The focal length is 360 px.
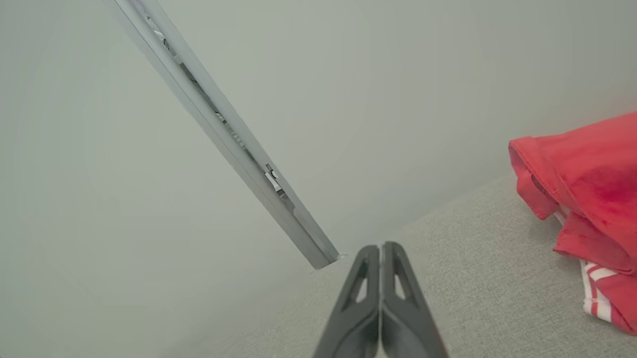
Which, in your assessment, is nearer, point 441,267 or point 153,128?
point 441,267

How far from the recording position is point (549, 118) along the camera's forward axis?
0.629 metres

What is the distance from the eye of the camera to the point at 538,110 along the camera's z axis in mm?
628

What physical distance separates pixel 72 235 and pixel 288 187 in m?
0.517

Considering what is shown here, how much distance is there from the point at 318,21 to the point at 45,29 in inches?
20.00

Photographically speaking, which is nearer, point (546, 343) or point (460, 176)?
point (546, 343)

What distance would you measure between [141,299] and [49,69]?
539 mm

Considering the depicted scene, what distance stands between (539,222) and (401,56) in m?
0.438

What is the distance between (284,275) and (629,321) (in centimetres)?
73.9

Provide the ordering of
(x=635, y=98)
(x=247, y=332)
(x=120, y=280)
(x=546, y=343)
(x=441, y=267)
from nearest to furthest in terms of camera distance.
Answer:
(x=546, y=343) < (x=441, y=267) < (x=247, y=332) < (x=635, y=98) < (x=120, y=280)

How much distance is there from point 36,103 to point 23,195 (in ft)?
0.723

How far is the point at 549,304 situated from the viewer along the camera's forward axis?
0.221m

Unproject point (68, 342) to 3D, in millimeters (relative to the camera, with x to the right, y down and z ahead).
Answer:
(-658, 434, 1026)

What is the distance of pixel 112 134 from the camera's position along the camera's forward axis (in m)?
0.792

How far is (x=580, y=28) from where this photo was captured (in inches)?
22.07

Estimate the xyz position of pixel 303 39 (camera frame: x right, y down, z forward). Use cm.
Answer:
(-2.6, -25.2, 67.1)

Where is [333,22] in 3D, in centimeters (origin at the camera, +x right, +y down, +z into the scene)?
(2.8, -27.7, 65.0)

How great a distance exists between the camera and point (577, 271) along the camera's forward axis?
23.1 centimetres

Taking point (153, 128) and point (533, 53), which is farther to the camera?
point (153, 128)

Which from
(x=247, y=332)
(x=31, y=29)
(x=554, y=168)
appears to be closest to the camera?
(x=554, y=168)

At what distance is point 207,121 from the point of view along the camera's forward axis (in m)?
0.753

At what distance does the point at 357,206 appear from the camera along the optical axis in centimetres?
77.0

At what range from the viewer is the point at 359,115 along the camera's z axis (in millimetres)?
700
